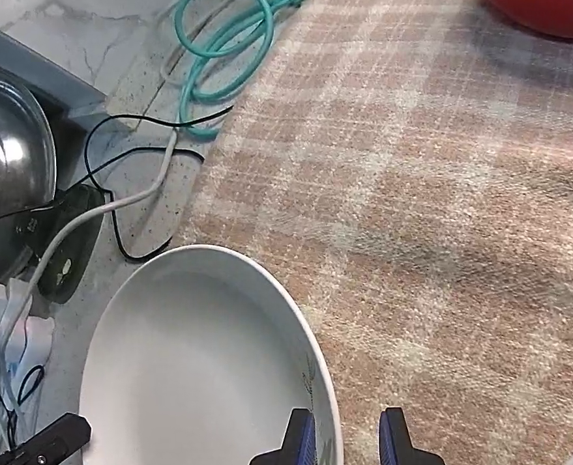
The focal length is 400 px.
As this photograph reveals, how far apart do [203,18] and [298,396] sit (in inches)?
17.43

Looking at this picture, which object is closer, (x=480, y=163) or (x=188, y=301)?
(x=480, y=163)

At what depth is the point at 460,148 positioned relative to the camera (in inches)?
6.41

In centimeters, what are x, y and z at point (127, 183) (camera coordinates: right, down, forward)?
(-15.9, -5.5, 38.2)

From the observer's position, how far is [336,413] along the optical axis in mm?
122

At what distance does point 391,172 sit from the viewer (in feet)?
0.58

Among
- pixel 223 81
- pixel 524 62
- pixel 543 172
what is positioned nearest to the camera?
pixel 543 172

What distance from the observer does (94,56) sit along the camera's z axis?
370 millimetres

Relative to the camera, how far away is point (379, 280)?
16.4 centimetres

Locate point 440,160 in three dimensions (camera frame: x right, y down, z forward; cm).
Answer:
(6.6, -3.4, 16.6)

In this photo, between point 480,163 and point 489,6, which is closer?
point 480,163

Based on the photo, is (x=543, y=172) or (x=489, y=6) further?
(x=489, y=6)

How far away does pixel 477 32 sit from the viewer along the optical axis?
185mm

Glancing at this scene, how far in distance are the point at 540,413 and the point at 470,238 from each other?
0.07 metres

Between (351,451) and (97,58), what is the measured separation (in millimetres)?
433

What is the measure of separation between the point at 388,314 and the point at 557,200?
0.274 ft

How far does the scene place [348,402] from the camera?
152 millimetres

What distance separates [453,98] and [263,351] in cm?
15.0

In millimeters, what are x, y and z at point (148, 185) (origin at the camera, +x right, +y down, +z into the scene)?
(-126, -46, 355)

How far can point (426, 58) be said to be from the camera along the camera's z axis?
7.68 inches

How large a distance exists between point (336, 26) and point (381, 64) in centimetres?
6.0

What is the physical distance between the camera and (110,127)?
1.442 feet

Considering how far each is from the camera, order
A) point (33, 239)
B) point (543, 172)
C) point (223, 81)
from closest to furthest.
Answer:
point (543, 172)
point (223, 81)
point (33, 239)
